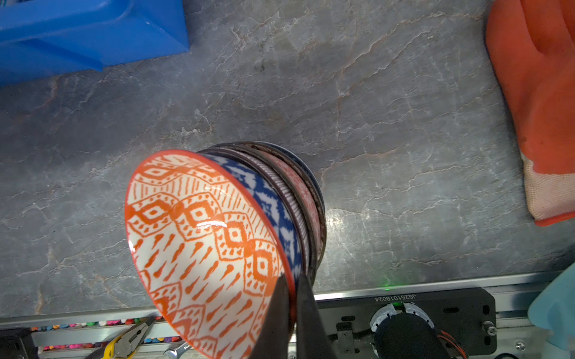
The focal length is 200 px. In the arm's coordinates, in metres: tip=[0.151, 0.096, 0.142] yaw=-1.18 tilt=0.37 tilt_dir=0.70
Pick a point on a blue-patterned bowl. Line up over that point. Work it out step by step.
Blue-patterned bowl: pixel (254, 182)
Spot straight below the gripper: (302, 206)
Error right in the image ≈ -0.014 m
Error up in the image ≈ 0.047 m
Image right, in the arm's axes = (cos(yaw), sin(yaw)) = (cos(-1.18), sin(-1.18)) = (0.381, -0.925)
Image up, in the arm's axes = (-sin(yaw), cos(yaw)) = (0.925, 0.381)
Move = error right × image right + error up × image up = -0.014 × (0.381, -0.925) + 0.047 × (0.925, 0.381) = (0.038, 0.031) m
Target = tip + move = (0.151, 0.096) + (0.038, 0.031) = (0.189, 0.127) m
Length of the move = √(0.038² + 0.031²) = 0.049 m
Lined up to begin with (within 0.02 m)? 0.049 ≥ 0.02, so no
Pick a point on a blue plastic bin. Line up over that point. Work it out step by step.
Blue plastic bin: pixel (76, 46)
Spot straight below the gripper: (302, 206)
Error right in the image ≈ -0.190 m
Error up in the image ≈ 0.140 m
Image right, in the arm's axes = (cos(yaw), sin(yaw)) = (cos(-1.18), sin(-1.18)) = (0.381, -0.925)
Image up, in the arm's axes = (-sin(yaw), cos(yaw)) = (0.925, 0.381)
Move = error right × image right + error up × image up = -0.190 × (0.381, -0.925) + 0.140 × (0.925, 0.381) = (0.057, 0.229) m
Target = tip + move = (0.151, 0.096) + (0.057, 0.229) = (0.208, 0.325) m
Length of the move = √(0.057² + 0.229²) = 0.236 m
Lined up to begin with (within 0.02 m)? 0.236 ≥ 0.02, so no
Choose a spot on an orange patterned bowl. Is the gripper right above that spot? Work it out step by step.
Orange patterned bowl: pixel (210, 261)
Spot straight below the gripper: (302, 206)
Error right in the image ≈ -0.065 m
Error up in the image ≈ -0.018 m
Image right, in the arm's axes = (cos(yaw), sin(yaw)) = (cos(-1.18), sin(-1.18)) = (0.381, -0.925)
Image up, in the arm's axes = (-sin(yaw), cos(yaw)) = (0.925, 0.381)
Move = error right × image right + error up × image up = -0.065 × (0.381, -0.925) + (-0.018) × (0.925, 0.381) = (-0.041, 0.053) m
Target = tip + move = (0.151, 0.096) + (-0.041, 0.053) = (0.110, 0.149) m
Length of the move = √((-0.041)² + 0.053²) = 0.067 m
Lined up (within 0.02 m)? 0.067 ≥ 0.02, so no
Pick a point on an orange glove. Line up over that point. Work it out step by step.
Orange glove: pixel (530, 26)
Spot straight below the gripper: (302, 206)
Error right in the image ≈ 0.188 m
Error up in the image ≈ 0.154 m
Image right, in the arm's axes = (cos(yaw), sin(yaw)) = (cos(-1.18), sin(-1.18)) = (0.381, -0.925)
Image up, in the arm's axes = (-sin(yaw), cos(yaw)) = (0.925, 0.381)
Move = error right × image right + error up × image up = 0.188 × (0.381, -0.925) + 0.154 × (0.925, 0.381) = (0.214, -0.115) m
Target = tip + move = (0.151, 0.096) + (0.214, -0.115) = (0.365, -0.019) m
Length of the move = √(0.214² + (-0.115)²) = 0.243 m
Lined up to begin with (within 0.02 m)? 0.243 ≥ 0.02, so no
